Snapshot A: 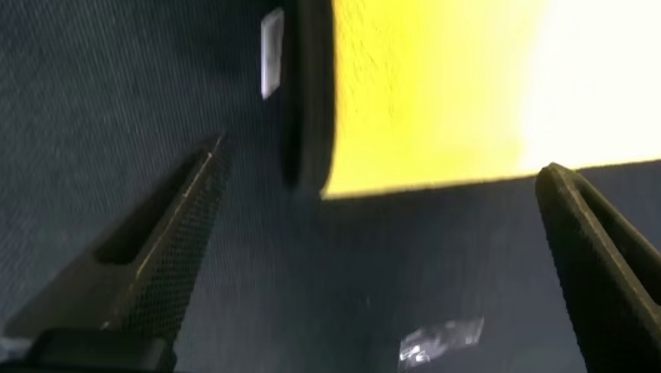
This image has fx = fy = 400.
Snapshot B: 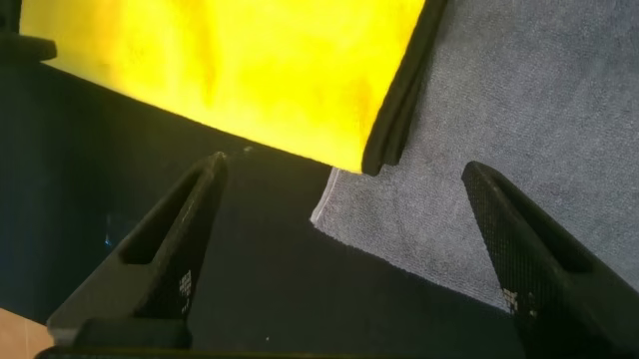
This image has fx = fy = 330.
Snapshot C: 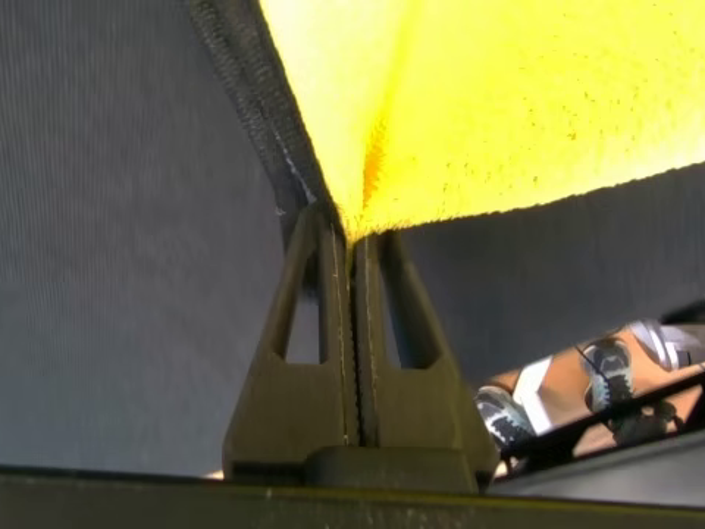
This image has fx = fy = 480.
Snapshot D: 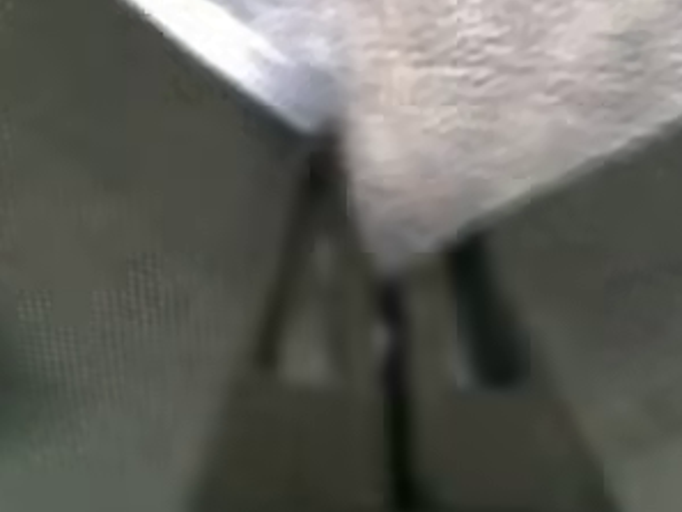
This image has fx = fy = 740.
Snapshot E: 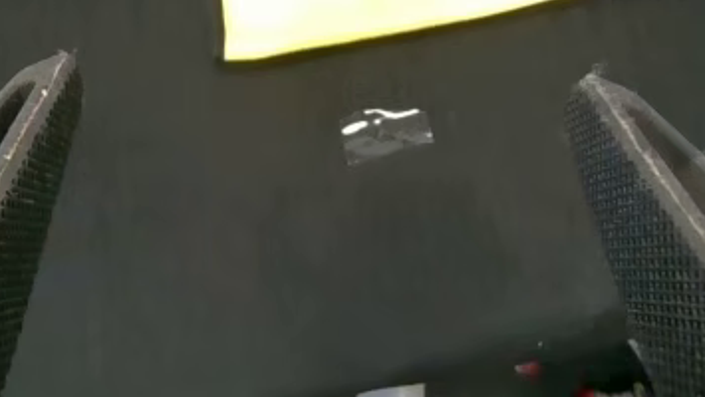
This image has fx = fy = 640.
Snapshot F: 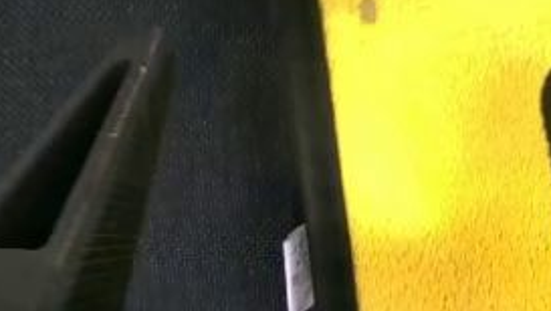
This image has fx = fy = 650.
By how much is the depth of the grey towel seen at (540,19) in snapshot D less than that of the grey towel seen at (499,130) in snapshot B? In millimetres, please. 95 mm
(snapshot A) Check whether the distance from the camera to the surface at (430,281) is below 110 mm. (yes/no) no
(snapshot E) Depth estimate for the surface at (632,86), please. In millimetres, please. 469 mm
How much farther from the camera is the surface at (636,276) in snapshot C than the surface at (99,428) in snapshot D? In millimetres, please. 87 mm
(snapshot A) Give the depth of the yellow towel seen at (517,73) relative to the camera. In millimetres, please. 141 mm
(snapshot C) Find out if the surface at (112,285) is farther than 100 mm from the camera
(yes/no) yes
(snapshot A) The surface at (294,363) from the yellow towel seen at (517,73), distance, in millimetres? 181 mm
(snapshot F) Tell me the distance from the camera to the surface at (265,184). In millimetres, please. 178 mm
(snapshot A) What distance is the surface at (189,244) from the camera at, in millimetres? 97 mm
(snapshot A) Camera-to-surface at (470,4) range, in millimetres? 126 mm
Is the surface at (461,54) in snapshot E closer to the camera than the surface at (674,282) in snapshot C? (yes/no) no
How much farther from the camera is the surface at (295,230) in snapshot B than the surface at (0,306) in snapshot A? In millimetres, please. 108 mm
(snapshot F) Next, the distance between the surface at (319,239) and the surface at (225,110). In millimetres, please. 44 mm
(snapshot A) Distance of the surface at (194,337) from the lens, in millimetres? 190 mm
